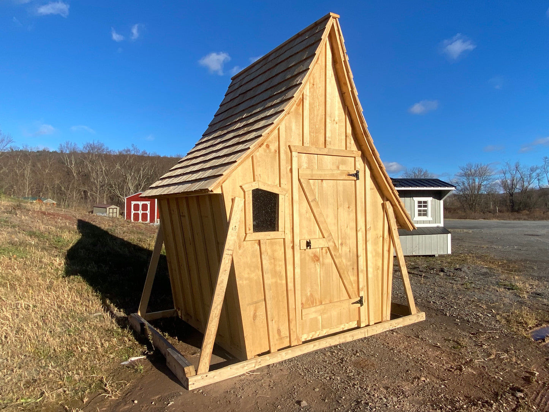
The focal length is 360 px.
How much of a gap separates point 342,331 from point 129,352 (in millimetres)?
3269

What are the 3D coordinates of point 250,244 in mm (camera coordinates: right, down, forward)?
(-300, 491, 4590)

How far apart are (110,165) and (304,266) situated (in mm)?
64840

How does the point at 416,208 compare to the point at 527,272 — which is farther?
the point at 416,208

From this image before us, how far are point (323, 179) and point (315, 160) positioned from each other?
12.0 inches

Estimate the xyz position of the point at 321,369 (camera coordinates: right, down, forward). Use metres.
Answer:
(0.62, 2.14, 4.72)

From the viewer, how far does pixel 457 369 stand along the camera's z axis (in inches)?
185

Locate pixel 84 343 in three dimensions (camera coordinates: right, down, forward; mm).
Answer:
(-2844, 2047, 5383)

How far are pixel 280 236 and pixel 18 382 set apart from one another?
3607 millimetres

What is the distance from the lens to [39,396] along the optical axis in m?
4.04

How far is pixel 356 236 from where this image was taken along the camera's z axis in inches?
224

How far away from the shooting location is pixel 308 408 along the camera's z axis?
12.4 feet

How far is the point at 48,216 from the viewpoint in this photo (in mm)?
13898

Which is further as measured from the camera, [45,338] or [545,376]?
[45,338]

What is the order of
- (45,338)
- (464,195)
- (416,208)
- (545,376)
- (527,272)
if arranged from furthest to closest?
(464,195)
(416,208)
(527,272)
(45,338)
(545,376)

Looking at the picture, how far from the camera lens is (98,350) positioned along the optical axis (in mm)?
5227

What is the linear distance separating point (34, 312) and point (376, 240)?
6084 millimetres

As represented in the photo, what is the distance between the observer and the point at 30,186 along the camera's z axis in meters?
47.8

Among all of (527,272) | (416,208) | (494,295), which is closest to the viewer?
(494,295)

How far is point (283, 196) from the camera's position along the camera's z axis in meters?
4.86

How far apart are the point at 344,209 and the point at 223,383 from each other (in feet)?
9.63

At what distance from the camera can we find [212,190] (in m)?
4.12

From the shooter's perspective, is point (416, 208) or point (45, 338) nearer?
point (45, 338)
